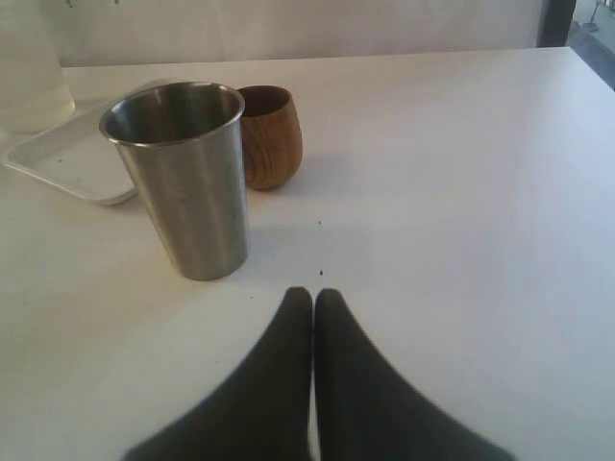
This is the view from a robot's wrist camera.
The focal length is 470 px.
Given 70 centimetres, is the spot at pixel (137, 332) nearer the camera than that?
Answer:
Yes
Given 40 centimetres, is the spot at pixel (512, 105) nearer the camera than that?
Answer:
No
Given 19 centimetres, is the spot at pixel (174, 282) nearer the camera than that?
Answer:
No
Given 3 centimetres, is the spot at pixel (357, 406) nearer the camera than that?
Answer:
No
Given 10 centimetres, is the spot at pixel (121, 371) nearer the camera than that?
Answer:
No
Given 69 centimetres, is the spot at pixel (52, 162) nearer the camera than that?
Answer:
Yes
